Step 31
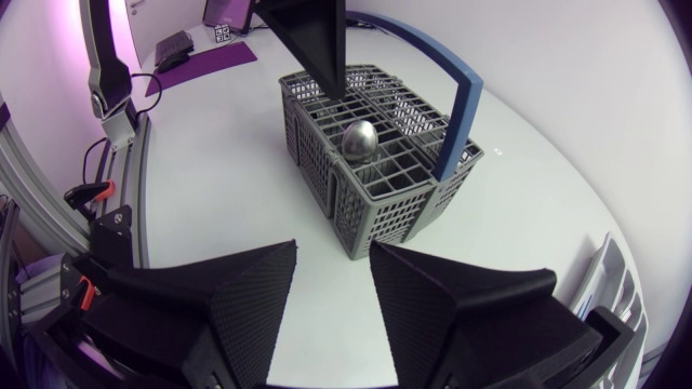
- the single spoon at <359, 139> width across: 28 mm
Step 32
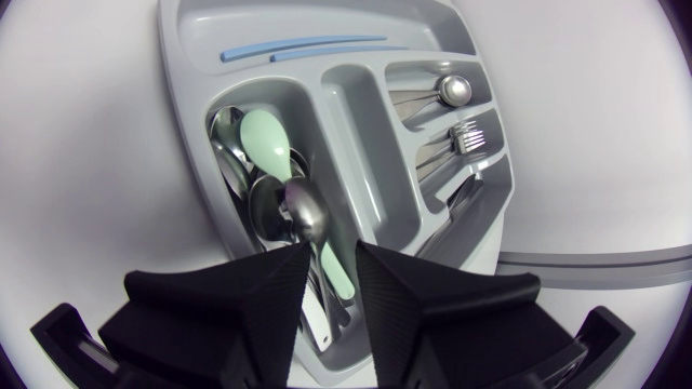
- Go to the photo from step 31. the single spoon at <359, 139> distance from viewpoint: 187 mm
